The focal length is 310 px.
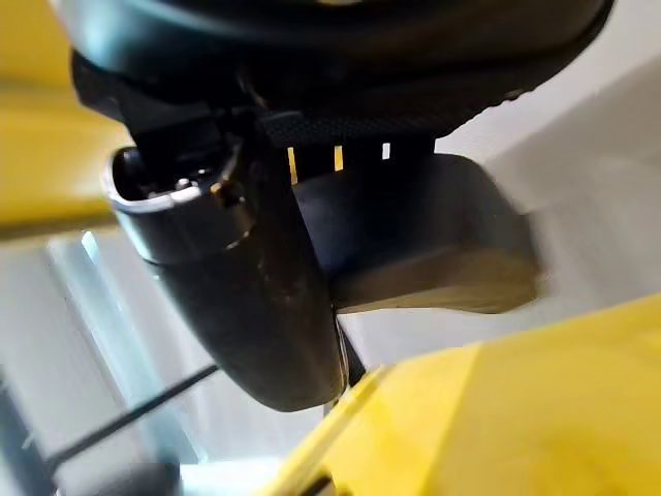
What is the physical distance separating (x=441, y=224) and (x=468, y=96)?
39 millimetres

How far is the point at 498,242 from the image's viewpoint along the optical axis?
9.1 centimetres

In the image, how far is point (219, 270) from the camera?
0.191 feet

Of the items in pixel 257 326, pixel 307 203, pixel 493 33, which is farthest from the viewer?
pixel 307 203

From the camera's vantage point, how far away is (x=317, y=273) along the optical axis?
7.7cm

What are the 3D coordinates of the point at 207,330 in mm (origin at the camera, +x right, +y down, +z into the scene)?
(-27, 16, 69)

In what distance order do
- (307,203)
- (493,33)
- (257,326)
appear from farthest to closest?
(307,203), (257,326), (493,33)

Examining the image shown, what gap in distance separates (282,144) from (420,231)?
44 mm

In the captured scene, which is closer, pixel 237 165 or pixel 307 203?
pixel 237 165

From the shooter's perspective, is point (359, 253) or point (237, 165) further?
point (359, 253)

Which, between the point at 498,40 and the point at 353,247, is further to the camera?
the point at 353,247

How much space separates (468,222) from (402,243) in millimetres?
21

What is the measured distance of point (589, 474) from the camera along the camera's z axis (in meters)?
0.181

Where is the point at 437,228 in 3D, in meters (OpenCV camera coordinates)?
(0.030, -0.008, 0.087)

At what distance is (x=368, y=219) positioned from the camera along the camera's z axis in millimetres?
93

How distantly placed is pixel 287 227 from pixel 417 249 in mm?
39

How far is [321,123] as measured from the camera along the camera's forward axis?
6.4 cm

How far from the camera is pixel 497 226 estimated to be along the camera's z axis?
0.094 metres

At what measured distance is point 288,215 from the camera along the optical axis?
65mm

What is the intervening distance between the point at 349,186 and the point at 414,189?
0.069 feet

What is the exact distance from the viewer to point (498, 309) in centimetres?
12.0

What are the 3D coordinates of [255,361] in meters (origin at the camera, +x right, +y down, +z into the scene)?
(-0.018, 0.025, 0.077)
